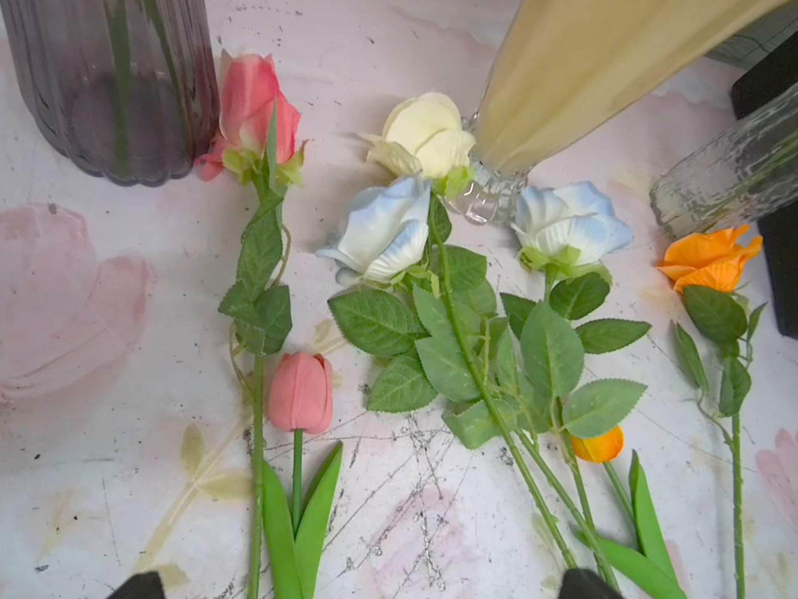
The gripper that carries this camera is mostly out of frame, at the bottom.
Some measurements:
how far up or down should you move the gripper, in its own frame, to line up on the ribbed purple vase located at (x=112, y=51)? Report lengths in centimetres. -> Up by 11.7 centimeters.
What's the straight-line gap from fingertip to the pink tulip located at (x=300, y=388)? Report lengths in centimetres. -> Approx. 14.1 centimeters.
Is the closest approach of the TCP's axis to the thin green flower stem located at (x=463, y=344) within 5 centimeters? -> No.
How far laterally do the gripper fingers have to travel to be aligned with the ribbed purple vase located at (x=112, y=51)? Report lengths in centimetres. -> Left by 11.0 centimeters.
